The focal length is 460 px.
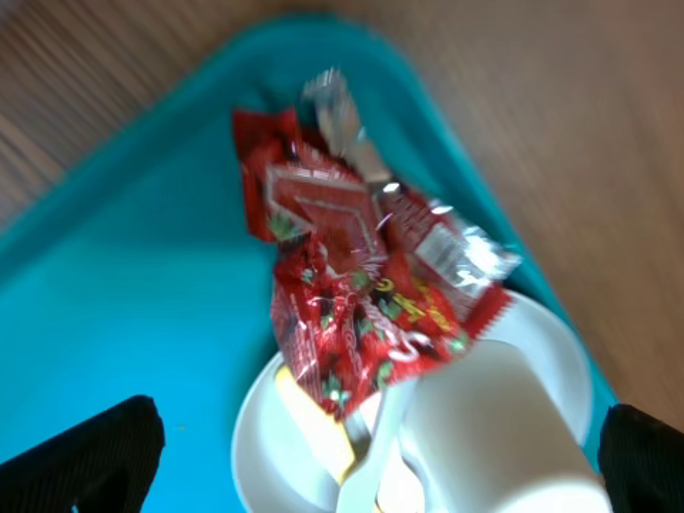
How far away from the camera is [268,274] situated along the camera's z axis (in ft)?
0.687

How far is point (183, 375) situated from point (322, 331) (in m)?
0.086

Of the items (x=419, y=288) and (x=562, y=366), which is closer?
(x=419, y=288)

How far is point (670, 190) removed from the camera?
21.3 cm

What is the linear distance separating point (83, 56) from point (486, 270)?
0.170m

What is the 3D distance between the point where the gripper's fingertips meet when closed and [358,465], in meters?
0.159

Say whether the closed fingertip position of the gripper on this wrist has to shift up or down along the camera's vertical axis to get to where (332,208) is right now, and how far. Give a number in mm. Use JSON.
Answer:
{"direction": "up", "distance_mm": 50}

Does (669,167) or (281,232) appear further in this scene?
(669,167)

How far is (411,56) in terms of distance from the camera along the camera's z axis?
18.1 cm

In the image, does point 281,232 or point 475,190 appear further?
point 475,190

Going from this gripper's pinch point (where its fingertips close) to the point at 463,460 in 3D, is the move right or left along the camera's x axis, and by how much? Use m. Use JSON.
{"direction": "right", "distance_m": 0.042}

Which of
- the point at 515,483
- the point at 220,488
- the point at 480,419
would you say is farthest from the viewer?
the point at 220,488

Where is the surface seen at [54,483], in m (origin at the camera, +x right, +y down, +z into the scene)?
(-0.041, 0.032, 0.069)

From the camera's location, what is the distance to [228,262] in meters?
0.206

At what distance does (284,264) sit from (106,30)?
104 millimetres

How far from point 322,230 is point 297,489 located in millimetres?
160

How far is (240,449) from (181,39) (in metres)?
0.177

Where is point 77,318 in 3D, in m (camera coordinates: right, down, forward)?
(-0.114, 0.027, 0.209)

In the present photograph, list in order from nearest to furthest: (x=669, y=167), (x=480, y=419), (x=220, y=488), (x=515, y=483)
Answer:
(x=515, y=483) < (x=480, y=419) < (x=669, y=167) < (x=220, y=488)

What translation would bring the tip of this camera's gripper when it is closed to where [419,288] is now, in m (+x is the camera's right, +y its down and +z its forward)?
(0.022, -0.022, 0.075)

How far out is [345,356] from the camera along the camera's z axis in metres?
0.176

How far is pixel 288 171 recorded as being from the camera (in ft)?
0.522

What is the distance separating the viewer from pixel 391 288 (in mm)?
163

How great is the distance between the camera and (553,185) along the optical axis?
0.678ft

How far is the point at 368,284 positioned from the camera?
0.541 feet

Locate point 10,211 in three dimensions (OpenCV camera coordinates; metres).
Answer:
(-0.129, -0.018, 0.192)

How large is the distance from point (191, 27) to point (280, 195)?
0.232 feet
